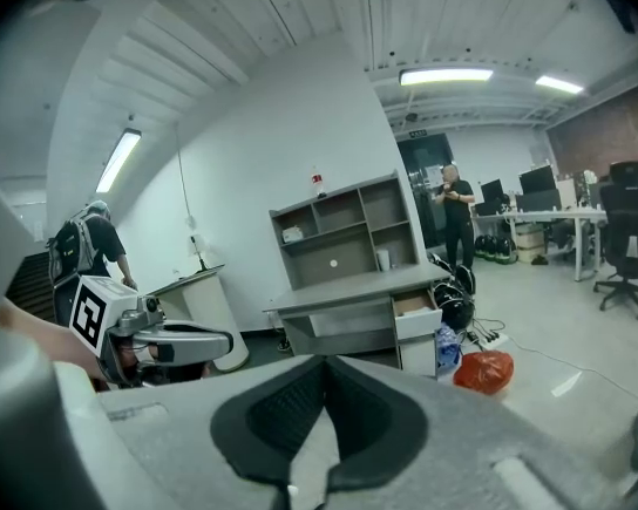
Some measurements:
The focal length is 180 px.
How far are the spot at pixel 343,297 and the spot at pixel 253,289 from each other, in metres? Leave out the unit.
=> 0.94
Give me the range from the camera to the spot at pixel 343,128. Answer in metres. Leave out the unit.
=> 1.13
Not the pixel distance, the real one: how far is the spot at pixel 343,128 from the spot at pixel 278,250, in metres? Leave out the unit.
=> 1.03
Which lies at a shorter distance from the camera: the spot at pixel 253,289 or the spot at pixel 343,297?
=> spot at pixel 343,297
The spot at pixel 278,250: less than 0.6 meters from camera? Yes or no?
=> No.
